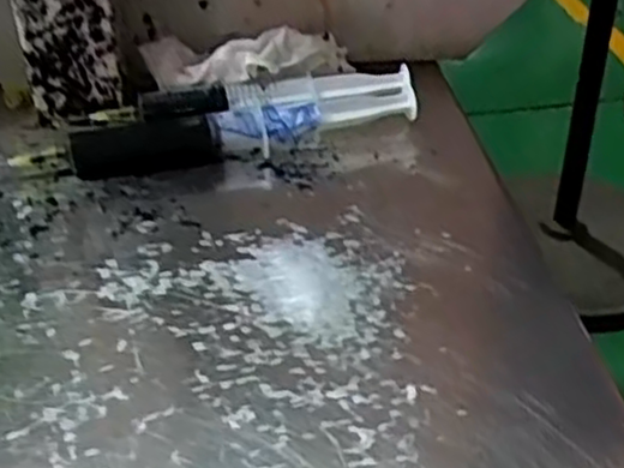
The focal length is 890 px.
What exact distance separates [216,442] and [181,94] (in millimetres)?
191

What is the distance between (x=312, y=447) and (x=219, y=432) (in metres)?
0.027

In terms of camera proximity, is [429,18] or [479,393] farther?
[429,18]

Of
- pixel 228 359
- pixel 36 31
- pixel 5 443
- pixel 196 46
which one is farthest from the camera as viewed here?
pixel 196 46

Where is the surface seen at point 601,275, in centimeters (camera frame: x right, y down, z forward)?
(48.1, 6.9, 146.3)

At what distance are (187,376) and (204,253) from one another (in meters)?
0.063

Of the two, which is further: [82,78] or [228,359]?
[82,78]

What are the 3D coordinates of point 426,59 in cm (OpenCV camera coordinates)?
(5.8, -8.9, 45.0)

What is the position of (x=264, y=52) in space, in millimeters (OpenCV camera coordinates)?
(-21, -80, 390)

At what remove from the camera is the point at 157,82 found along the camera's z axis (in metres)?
0.415

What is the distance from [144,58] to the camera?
41.8 cm

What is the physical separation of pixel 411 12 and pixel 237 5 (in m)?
0.086

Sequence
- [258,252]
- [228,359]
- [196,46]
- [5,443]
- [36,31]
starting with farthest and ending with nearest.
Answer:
[196,46] → [36,31] → [258,252] → [228,359] → [5,443]

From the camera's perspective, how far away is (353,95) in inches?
15.44

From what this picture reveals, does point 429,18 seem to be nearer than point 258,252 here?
No

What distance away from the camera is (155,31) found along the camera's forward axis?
1.406 feet

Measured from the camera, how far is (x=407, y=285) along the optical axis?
1.000 feet

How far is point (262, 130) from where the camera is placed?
37.3 cm

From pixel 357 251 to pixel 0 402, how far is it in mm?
130

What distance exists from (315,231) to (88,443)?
0.121 metres

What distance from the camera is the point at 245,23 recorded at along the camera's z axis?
1.417ft

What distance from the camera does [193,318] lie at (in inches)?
11.50

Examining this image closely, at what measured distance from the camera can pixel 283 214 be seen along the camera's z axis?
1.114 ft
